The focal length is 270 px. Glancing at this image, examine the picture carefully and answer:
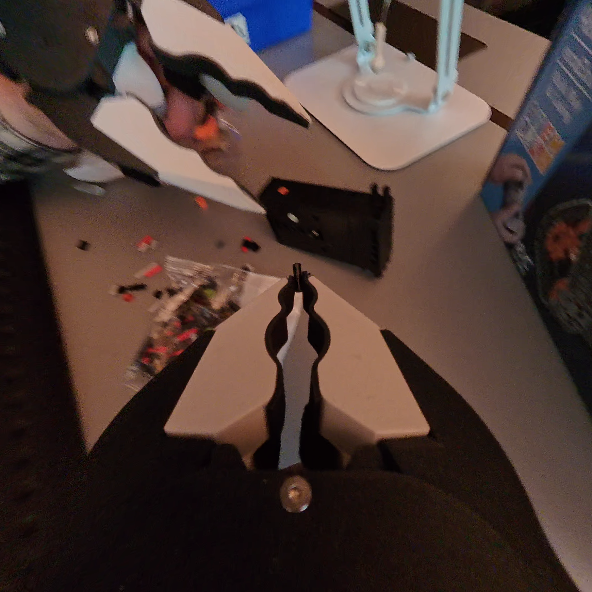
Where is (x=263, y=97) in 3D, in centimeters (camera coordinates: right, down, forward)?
(-1.9, -11.5, 16.4)

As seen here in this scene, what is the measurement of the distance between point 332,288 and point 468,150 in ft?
0.730

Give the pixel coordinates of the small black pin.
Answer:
(296,277)

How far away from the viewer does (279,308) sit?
0.346 feet

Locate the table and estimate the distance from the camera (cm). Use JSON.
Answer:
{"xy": [431, 331], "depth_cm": 21.7}

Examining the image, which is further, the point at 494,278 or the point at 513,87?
the point at 513,87

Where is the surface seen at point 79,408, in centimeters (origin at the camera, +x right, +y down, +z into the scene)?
(-17.3, 9.0, 21.8)

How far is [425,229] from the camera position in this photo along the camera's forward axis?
0.260 metres

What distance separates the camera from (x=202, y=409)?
0.222 ft

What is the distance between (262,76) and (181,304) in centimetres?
17.1

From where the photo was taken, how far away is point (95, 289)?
0.878 feet

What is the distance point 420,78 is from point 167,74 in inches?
12.78

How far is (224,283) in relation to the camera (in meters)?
0.245

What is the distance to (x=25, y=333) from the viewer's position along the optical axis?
234 mm

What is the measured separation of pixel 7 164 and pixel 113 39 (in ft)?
0.645

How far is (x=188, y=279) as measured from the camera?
248mm

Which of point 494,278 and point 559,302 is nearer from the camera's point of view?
point 559,302

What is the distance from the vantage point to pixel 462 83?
351 mm

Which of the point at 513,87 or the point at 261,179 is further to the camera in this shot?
the point at 513,87
